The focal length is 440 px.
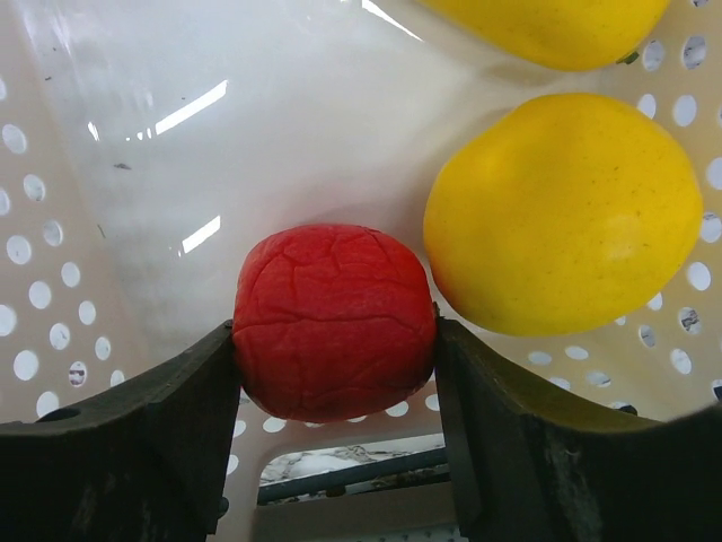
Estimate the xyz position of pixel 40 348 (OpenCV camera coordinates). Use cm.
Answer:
(-9.7, 2.2, 13.1)

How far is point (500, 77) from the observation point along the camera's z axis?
0.150 m

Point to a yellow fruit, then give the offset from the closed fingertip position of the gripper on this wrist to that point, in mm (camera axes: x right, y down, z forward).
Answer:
[564,215], offset (57, -35, -36)

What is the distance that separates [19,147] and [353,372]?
0.394 ft

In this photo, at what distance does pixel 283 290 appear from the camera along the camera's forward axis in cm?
12.0

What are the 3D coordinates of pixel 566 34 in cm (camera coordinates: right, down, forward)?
(5.2, -6.1, 11.2)

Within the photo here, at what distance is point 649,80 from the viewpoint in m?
0.136

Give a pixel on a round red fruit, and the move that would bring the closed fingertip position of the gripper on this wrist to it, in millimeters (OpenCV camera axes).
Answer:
(333,322), offset (-2, -7, -32)

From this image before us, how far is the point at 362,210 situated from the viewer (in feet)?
0.545

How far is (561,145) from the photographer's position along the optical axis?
0.115 metres

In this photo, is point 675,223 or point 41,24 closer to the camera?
point 675,223

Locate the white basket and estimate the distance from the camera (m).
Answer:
(68, 282), 0.146 m

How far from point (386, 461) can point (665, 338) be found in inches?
5.39

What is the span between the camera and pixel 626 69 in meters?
0.143

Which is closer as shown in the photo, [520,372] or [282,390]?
[520,372]

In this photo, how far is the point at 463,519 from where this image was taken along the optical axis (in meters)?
0.113

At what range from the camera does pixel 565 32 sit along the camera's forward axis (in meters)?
0.112

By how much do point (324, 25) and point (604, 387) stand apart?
15.7 centimetres

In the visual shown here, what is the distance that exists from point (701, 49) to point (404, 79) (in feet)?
0.272
